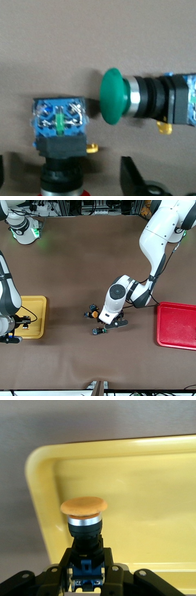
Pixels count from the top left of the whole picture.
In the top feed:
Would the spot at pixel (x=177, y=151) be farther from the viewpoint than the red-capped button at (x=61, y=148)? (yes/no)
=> yes
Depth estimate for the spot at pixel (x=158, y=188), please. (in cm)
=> 11.1 centimetres
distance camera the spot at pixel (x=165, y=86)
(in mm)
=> 140 millimetres
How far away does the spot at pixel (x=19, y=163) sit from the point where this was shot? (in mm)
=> 153 millimetres
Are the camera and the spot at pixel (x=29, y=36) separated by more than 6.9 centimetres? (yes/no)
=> yes
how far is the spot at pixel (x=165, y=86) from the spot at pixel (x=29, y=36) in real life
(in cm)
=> 10.0 centimetres
